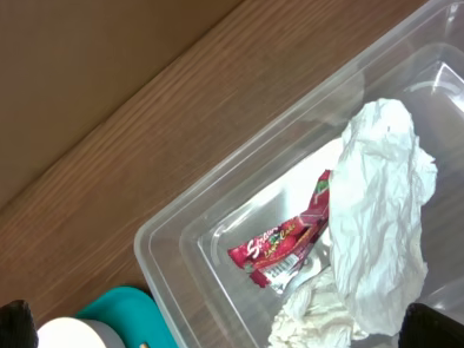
Prompt: Is the gripper going to be short of the red shiny snack wrapper at (285, 242) even after moving 10 centimeters in the direction it points?
[A] No
[B] Yes
Response: [B]

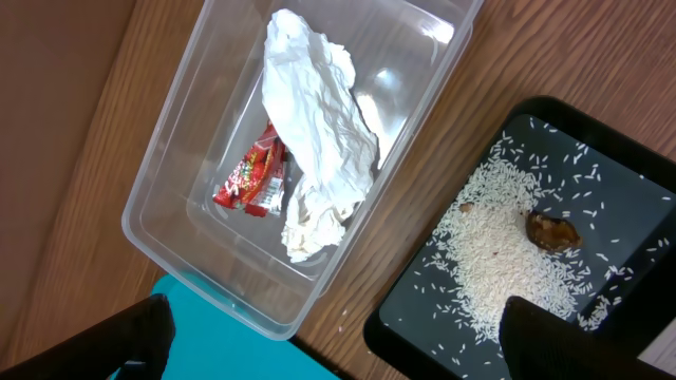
Prompt: Is the gripper going to be short of the black tray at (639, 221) even after moving 8 centimeters in the direction it points?
[A] No
[B] Yes
Response: [B]

